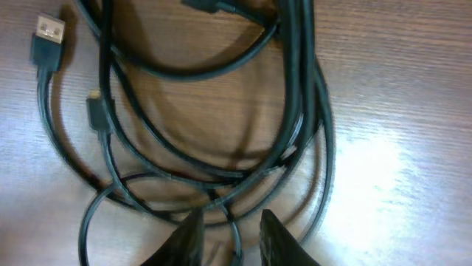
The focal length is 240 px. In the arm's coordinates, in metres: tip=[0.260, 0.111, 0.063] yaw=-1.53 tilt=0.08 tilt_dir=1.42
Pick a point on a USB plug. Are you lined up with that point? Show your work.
USB plug: pixel (48, 36)
Going straight down, the gripper lands at: (242, 138)
Gap right in the image ~ -0.117 m
Gap up in the image ~ 0.064 m
Image right, in the arm's axes = (cos(yaw), sin(yaw)) = (cos(-1.53), sin(-1.53)) = (0.041, -0.999)
Image up, in the arm's axes = (-sin(yaw), cos(yaw)) = (0.999, 0.041)
Move = gap right * image right + gap up * image up = -0.117 * (0.041, -0.999) + 0.064 * (0.999, 0.041) = (0.059, 0.120) m
New position = tip + move = (0.260, 0.111) + (0.059, 0.120) = (0.319, 0.231) m
Distance to move = sqrt(0.059**2 + 0.120**2) = 0.134 m
Lined up (within 0.02 m)? 0.134 >= 0.02, so no
